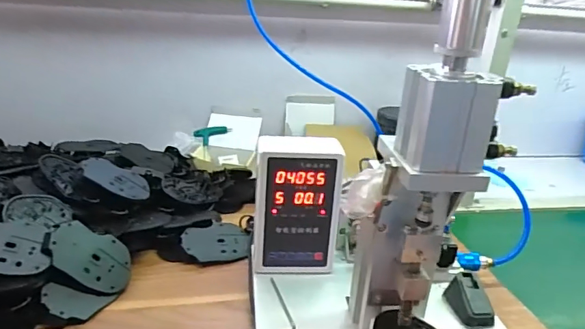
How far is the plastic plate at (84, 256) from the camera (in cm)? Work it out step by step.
Edge pixels: (49, 240), (130, 274)
True size ≈ 11.4 cm
Apparent size = √((130 - 49)² + (274 - 240)²) = 88 px
Focal length ≈ 470 px
Distance = focal length × true size / apparent size = 470 × 11.4 / 88 = 60.9 cm
